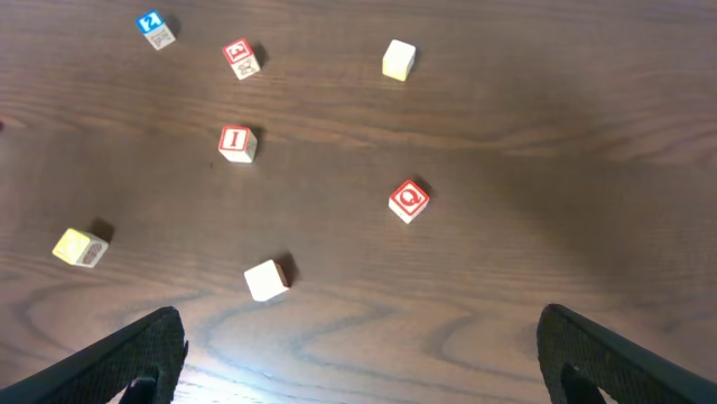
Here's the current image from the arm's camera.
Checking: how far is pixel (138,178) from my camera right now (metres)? about 0.430 metres
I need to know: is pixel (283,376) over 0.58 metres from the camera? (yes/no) no
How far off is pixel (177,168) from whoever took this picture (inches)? about 17.0 inches
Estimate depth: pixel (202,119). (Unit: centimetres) about 44.9 centimetres
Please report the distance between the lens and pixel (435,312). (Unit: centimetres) about 36.8 centimetres
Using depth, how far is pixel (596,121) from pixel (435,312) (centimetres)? about 28.9 centimetres
